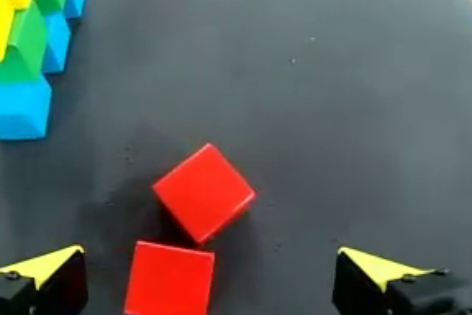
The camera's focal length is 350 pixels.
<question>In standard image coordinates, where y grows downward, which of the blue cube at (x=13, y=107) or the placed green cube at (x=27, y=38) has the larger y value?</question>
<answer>The blue cube.</answer>
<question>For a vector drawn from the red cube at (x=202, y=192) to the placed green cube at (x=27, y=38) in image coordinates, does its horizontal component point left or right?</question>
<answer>Left.</answer>
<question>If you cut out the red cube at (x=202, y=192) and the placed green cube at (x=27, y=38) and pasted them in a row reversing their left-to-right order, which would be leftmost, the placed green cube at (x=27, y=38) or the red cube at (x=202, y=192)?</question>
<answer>The red cube.</answer>
